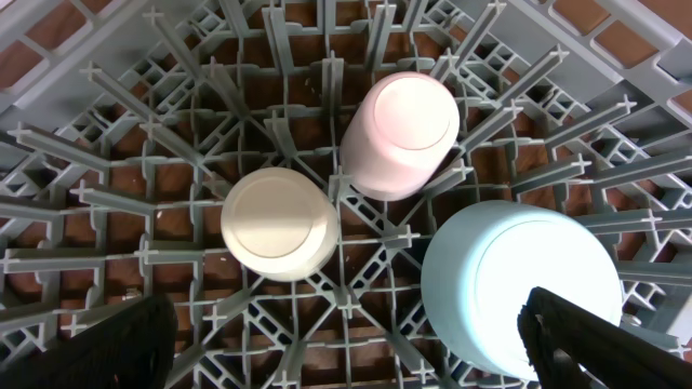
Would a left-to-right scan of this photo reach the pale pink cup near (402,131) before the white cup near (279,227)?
no

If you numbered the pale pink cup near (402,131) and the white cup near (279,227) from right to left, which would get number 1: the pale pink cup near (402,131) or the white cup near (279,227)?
the pale pink cup

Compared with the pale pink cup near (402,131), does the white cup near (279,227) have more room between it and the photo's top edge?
yes

